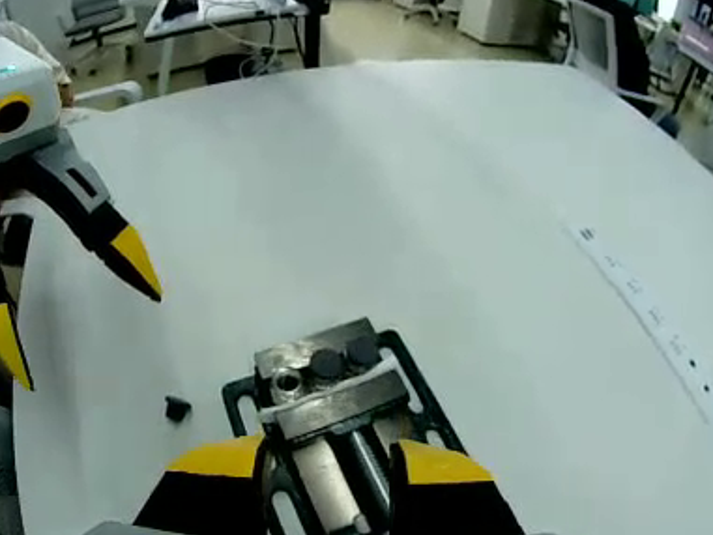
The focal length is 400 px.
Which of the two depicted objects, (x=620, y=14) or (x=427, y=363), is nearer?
(x=427, y=363)

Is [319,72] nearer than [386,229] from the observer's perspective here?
No

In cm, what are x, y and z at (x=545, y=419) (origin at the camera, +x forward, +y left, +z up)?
(26.8, -14.8, -11.8)

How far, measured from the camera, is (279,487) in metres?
0.221

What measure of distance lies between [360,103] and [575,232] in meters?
0.349

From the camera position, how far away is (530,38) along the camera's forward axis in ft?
10.316

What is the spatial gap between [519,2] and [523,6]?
0.066 m

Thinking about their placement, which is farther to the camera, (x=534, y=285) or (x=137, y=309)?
(x=534, y=285)

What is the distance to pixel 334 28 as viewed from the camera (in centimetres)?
292.9

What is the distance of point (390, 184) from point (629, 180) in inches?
16.08

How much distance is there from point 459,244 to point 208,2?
2.104 ft

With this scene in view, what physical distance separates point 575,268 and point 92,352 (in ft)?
1.510

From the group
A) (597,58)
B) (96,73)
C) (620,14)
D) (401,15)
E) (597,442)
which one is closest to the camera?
(597,442)

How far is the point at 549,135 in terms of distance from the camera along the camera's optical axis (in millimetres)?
560

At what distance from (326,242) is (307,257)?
0.081 ft

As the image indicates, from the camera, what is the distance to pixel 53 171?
18.4 cm

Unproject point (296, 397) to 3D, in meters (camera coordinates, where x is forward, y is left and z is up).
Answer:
(0.220, 0.033, -0.076)

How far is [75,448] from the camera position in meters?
0.212

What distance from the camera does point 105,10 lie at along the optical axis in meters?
2.218

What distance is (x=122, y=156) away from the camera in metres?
0.433

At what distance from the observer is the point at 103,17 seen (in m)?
2.184

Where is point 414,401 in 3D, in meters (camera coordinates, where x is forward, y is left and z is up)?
(0.272, -0.043, -0.096)

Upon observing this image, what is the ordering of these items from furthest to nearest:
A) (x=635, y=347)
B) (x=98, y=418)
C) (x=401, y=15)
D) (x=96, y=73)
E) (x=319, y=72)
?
(x=401, y=15) → (x=96, y=73) → (x=319, y=72) → (x=635, y=347) → (x=98, y=418)
